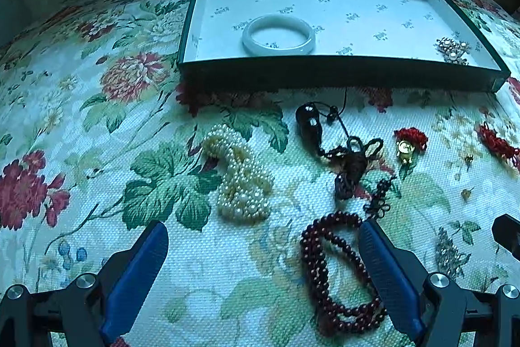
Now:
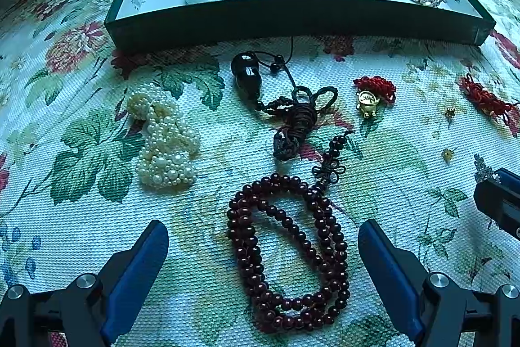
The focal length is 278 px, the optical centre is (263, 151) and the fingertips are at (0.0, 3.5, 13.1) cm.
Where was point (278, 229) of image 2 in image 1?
[338, 254]
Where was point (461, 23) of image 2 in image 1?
[481, 75]
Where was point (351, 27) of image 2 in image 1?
[390, 80]
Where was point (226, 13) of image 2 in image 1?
[287, 66]
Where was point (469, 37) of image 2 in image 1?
[487, 86]
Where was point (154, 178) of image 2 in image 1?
[236, 211]
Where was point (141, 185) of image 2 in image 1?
[219, 216]
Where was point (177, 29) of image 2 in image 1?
[243, 76]
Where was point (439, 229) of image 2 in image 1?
[457, 254]
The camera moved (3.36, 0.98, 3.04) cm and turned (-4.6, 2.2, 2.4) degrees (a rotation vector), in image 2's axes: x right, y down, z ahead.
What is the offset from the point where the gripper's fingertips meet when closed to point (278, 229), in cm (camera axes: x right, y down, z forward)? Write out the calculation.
Same point in image 1: (338, 254)
Lens distortion: too large to triangulate
Depth ~ 12.9 cm
Right of the camera = (x - centre x) * depth / focal length = (278 - 263) * 12.9 / 278 = 0.7 cm
Down from the camera = (y - centre y) * depth / focal length = (229 - 151) * 12.9 / 278 = 3.6 cm
Offset = (right, down, depth) - fingertips = (0.7, 3.6, 12.9) - (0.0, 3.5, 13.1) = (0.7, 0.1, -0.2) cm
Between the fingers? yes
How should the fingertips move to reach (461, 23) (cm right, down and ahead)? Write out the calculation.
Same point in image 1: (481, 75)
Lens distortion: too large to triangulate
Depth ~ 17.4 cm
Right of the camera ~ 17.0 cm
Down from the camera ~ -11.0 cm
Offset = (right, down, depth) - fingertips = (17.0, -11.0, 17.4) - (0.0, 3.5, 13.1) = (17.0, -14.5, 4.3) cm
Between the fingers? no
